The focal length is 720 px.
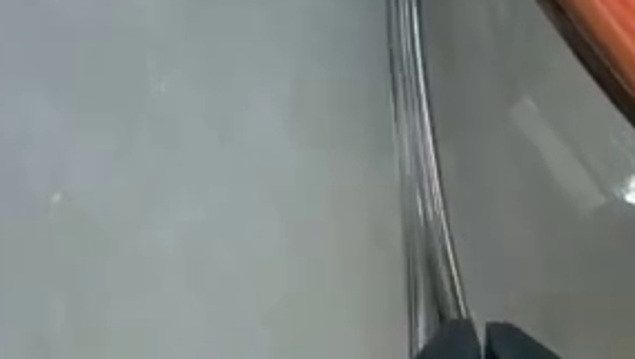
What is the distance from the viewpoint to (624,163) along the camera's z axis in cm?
11.3

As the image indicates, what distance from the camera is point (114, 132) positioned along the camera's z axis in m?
0.170

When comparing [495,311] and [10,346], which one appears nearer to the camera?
[495,311]

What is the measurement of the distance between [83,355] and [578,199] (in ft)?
0.387

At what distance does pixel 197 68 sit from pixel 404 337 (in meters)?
0.071

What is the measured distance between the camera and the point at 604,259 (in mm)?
114

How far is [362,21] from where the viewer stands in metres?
0.139

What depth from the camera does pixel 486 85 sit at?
0.126 meters

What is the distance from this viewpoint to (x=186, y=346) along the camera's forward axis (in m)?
0.159

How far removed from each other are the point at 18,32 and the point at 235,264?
0.081 m

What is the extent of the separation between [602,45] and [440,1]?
0.047 m

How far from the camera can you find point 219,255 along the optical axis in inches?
6.09

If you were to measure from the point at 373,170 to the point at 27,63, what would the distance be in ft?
0.309

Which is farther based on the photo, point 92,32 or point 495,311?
point 92,32

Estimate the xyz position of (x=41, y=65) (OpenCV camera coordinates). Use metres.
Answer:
(-0.063, -0.026, 0.182)

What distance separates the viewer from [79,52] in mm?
176

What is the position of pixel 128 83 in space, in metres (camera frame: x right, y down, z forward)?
(-0.040, -0.021, 0.168)

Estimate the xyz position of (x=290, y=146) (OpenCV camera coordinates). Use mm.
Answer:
(-5, -6, 146)

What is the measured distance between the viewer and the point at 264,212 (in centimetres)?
14.9

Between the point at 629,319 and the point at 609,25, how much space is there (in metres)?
0.051

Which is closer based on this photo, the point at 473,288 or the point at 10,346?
the point at 473,288
